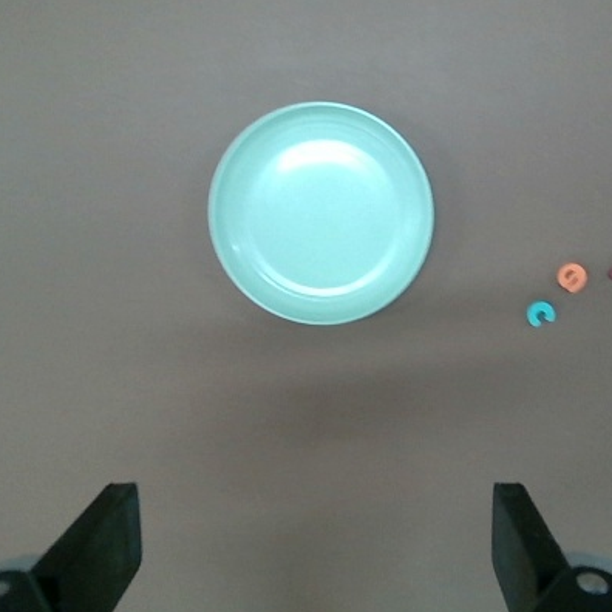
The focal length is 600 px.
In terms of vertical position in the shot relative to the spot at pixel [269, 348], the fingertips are further down.
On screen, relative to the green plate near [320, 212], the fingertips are lower.
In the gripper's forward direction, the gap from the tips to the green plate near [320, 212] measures 0.392m.
